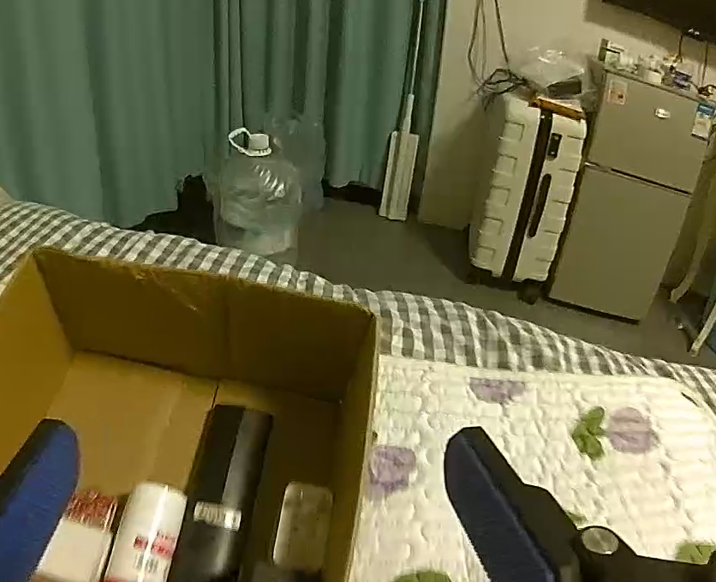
Let me know the depth of the surface at x=688, y=279. (Unit: centimetres) 179.9 cm
For this image, determine the depth of the surface at x=217, y=445. (Unit: centimetres) 32.2 cm
What is the distance between the camera and the surface at x=43, y=39 in centimetres? 107.0 cm
If I'm looking through this camera, how far away is the surface at x=558, y=188 in centimetres? 152.2 cm
Who's farther from the camera here, the surface at x=510, y=448 or the surface at x=670, y=85? the surface at x=670, y=85
How far is the surface at x=191, y=348 from me, looking through this camera in centimetres? 33.9 cm
